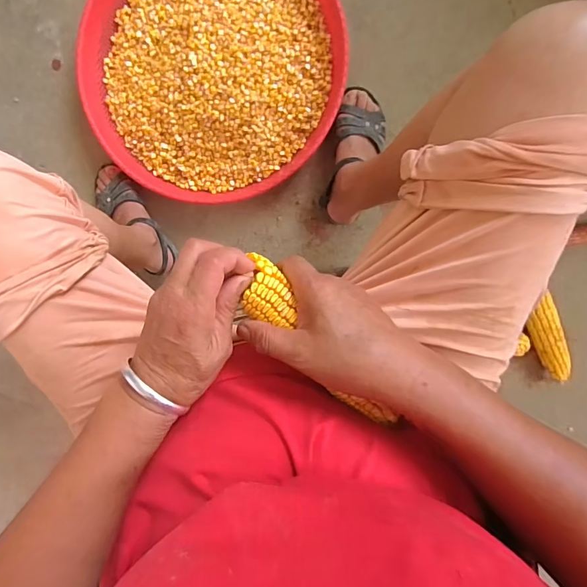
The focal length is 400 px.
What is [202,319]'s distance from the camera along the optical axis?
0.27 meters

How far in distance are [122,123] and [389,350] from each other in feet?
2.26

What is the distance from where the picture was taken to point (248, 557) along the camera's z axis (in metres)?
0.21

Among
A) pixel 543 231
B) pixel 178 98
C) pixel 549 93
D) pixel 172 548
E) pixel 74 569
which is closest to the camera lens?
pixel 172 548

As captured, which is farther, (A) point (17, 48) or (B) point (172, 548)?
(A) point (17, 48)

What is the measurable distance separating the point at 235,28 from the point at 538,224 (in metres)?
0.58

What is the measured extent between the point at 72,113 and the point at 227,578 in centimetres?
83.4

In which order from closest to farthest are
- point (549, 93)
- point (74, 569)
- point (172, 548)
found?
point (172, 548), point (74, 569), point (549, 93)

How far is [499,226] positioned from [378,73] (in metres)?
0.51

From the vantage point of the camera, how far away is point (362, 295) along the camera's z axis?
31.1 centimetres

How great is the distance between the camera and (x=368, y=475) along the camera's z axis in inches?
11.39

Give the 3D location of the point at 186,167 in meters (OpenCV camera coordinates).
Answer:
(-0.209, -0.242, 0.726)

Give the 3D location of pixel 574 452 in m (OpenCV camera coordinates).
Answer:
(0.162, 0.092, 0.278)

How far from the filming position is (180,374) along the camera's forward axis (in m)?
0.28

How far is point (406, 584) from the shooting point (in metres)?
0.19

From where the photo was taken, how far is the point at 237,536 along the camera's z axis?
22.3 cm

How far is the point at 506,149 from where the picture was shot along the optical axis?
0.32 meters

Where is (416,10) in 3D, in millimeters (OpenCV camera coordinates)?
(201, -482, 689)

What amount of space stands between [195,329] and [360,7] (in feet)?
2.27

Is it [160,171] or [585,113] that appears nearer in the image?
[585,113]

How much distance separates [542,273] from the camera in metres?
0.36

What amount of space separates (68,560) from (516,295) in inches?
15.01

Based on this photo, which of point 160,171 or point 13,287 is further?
point 160,171
